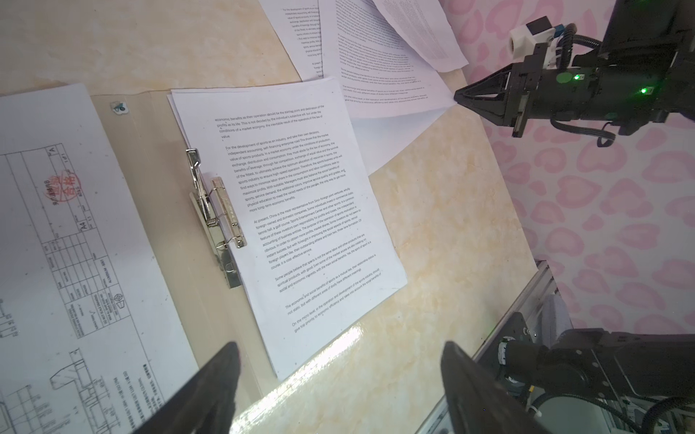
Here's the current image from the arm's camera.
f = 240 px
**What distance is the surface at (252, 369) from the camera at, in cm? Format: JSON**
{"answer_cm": 24.5}

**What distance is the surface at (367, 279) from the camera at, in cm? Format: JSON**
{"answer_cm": 33.6}

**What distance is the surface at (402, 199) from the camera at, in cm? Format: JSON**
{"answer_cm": 40.7}

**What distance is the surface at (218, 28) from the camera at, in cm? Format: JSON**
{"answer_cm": 30.3}

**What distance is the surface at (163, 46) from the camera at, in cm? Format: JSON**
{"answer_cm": 26.6}

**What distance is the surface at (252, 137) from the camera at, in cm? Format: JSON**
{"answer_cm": 29.3}

